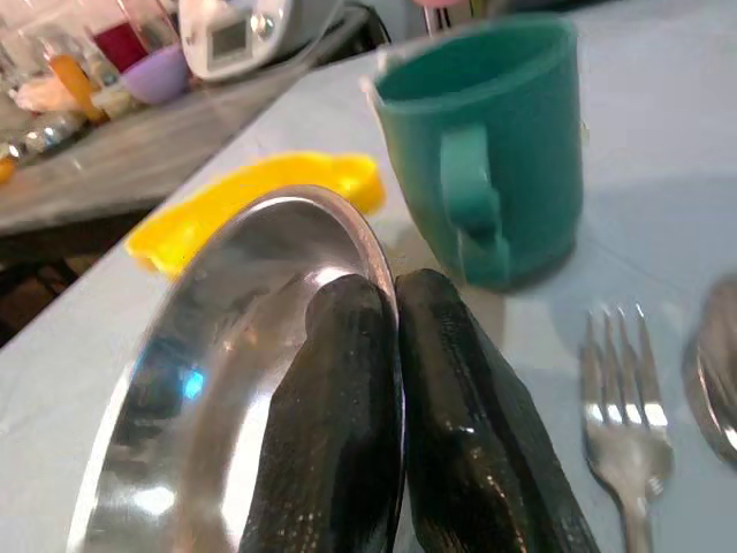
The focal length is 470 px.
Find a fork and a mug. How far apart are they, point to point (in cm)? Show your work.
Fork: at (628, 427), depth ≈ 13.8 cm
Mug: at (495, 151), depth ≈ 14.6 cm
Offset across the image ≈ 9.2 cm
Depth offset = 14.6 − 13.8 = 0.8 cm
Straight-line distance = √(offset across the image² + depth offset²) = √(9.2² + 0.8²) = 9.2 cm
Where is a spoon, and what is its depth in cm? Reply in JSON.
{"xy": [716, 381], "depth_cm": 14.0}
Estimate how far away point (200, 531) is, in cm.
16.0
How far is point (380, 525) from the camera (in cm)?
6.3
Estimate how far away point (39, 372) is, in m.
0.299
